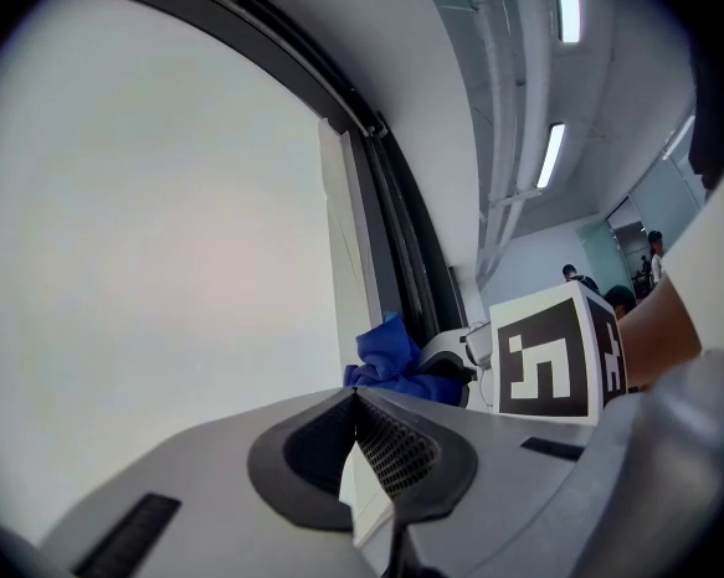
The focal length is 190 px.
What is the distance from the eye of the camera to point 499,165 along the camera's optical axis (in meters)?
0.839

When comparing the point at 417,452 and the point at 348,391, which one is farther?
the point at 348,391

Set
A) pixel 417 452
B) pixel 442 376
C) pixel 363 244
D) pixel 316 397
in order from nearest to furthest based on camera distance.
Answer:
1. pixel 417 452
2. pixel 316 397
3. pixel 442 376
4. pixel 363 244

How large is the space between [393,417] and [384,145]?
46.9cm

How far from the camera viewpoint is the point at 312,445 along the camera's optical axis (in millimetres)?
61

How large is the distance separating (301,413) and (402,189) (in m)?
0.352

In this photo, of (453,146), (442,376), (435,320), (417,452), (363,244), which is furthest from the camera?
(453,146)

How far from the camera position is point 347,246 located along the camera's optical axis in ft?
0.919

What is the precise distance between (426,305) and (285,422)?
0.218 metres

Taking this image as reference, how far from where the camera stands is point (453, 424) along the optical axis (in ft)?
0.193

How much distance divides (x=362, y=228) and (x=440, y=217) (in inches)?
33.24

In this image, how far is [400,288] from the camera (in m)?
0.260

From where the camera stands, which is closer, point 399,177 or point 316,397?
point 316,397

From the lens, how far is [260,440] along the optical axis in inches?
1.81

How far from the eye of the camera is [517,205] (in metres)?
1.223

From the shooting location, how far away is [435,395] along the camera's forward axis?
15.5 cm

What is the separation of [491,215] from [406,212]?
154.9 centimetres

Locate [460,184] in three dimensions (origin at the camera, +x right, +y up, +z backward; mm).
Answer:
(433, 464, -720)

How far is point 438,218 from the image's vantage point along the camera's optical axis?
3.212 ft

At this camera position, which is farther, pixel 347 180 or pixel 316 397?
pixel 347 180

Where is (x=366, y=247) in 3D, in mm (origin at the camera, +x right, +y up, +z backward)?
(8, 66, -295)

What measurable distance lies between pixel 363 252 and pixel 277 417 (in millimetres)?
261

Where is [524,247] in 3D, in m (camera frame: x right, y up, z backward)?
(3.007, 0.786, -2.839)
